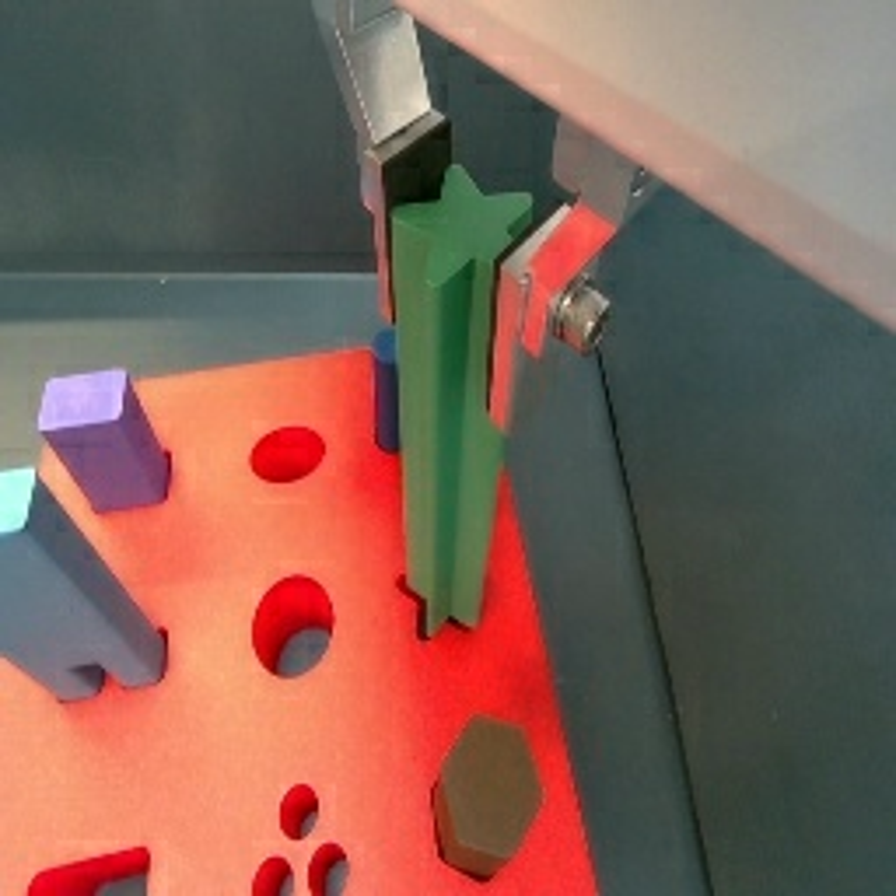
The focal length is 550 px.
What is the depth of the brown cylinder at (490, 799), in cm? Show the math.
Actual span ≈ 3.1 cm
Edge pixels: (438, 773), (535, 822)
Apparent span = √((535 - 438)² + (822 - 773)²) = 109 px
Distance from the camera = focal length × actual span / apparent span = 550 × 3.1 / 109 = 15.6 cm
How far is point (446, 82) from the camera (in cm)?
32.2
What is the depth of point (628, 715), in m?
0.28
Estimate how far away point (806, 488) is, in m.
0.26
